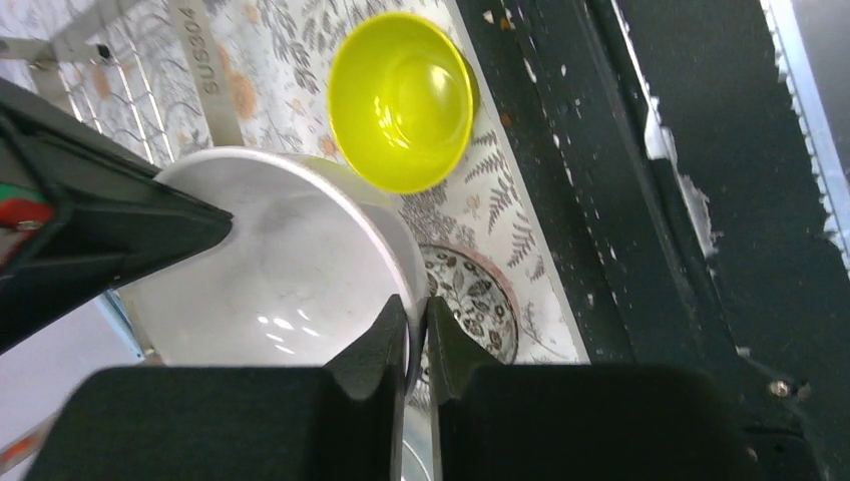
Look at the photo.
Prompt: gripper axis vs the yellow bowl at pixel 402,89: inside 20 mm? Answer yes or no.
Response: no

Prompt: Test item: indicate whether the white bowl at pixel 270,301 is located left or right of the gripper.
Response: left

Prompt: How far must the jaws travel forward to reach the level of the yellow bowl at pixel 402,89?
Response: 8.3 in

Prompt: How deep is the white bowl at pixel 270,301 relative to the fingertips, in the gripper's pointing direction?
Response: 0.8 in

